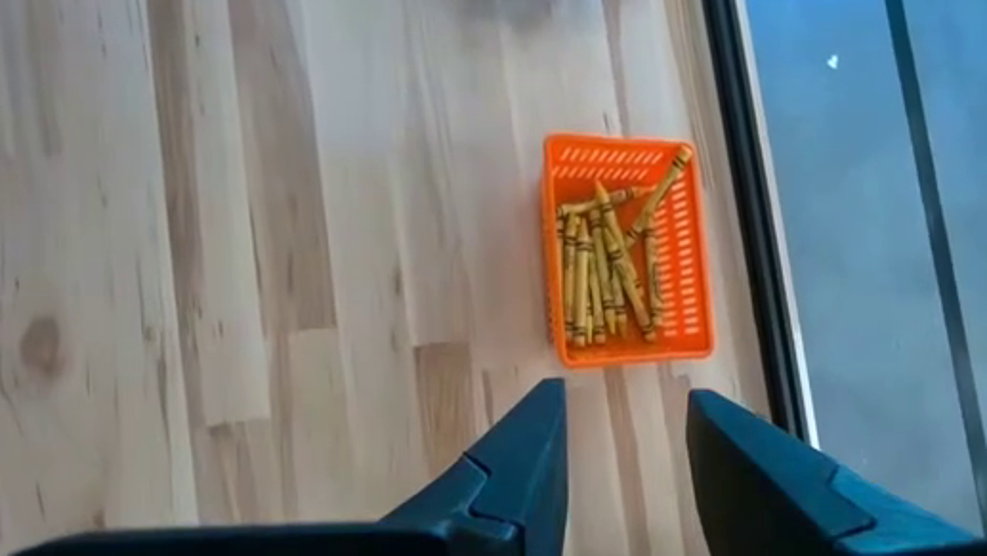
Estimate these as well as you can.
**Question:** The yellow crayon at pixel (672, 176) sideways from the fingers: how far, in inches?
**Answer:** That's 2 in to the right.

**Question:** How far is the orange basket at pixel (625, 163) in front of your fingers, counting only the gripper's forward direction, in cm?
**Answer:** Around 36 cm forward.

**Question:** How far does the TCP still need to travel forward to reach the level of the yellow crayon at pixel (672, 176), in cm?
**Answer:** Estimated 35 cm.

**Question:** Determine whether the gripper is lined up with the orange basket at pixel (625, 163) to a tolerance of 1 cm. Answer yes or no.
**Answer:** No

